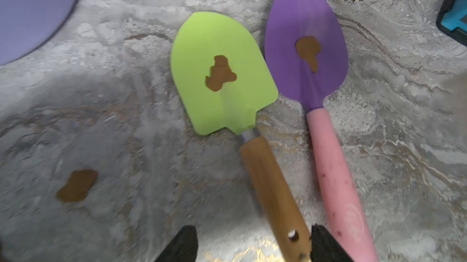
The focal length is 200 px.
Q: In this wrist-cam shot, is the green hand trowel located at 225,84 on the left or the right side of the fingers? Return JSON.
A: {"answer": "left"}
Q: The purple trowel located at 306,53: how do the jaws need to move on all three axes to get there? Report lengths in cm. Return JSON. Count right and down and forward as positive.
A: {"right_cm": 4.4, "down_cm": -5.9, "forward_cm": 12.6}
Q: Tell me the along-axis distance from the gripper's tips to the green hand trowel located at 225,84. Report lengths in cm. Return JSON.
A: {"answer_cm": 10.4}
